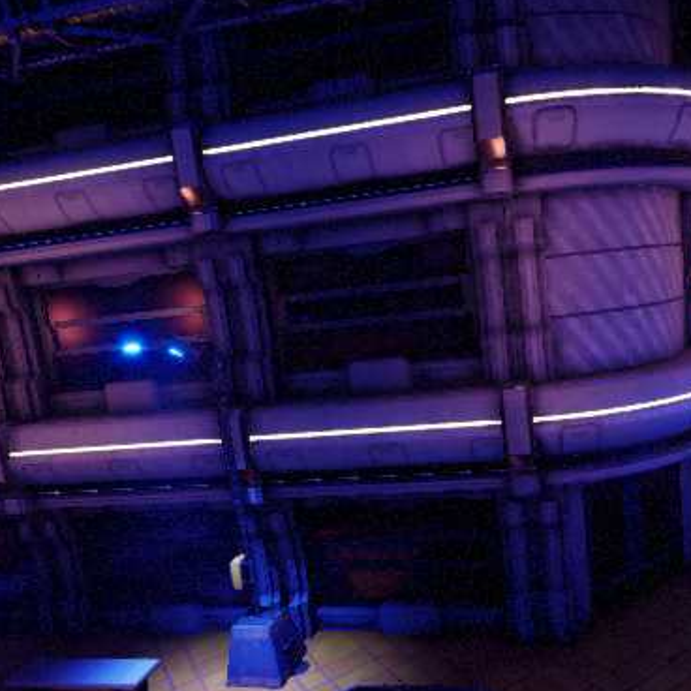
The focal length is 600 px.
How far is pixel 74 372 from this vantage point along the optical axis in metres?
13.2

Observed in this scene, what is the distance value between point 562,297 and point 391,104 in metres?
4.01

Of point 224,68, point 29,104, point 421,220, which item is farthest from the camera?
point 29,104

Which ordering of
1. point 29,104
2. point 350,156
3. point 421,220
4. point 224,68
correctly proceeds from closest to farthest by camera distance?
point 350,156 < point 421,220 < point 224,68 < point 29,104

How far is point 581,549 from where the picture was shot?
33.0ft

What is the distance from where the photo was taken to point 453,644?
10436 mm

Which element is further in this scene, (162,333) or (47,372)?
(47,372)

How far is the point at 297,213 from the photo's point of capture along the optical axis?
33.3ft

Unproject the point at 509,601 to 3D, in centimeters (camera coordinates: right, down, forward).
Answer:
(295, 459, 1016)

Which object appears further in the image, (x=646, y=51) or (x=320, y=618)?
(x=320, y=618)

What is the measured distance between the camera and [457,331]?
10.4m

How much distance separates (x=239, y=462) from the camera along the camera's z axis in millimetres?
10595

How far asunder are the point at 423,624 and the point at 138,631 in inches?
245

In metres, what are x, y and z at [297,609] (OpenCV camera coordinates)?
(-0.85, 5.05, 11.50)

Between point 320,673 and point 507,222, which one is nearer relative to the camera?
point 507,222

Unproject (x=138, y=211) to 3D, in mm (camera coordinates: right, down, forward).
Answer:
(-3398, -2240, 11069)

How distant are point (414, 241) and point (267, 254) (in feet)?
8.61

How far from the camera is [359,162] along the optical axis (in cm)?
947

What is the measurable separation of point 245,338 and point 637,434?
7053 mm

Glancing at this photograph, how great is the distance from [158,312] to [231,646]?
20.6 ft

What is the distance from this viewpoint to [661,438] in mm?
9139

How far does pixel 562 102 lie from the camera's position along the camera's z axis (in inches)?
330

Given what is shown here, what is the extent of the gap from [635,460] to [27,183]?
1129 cm
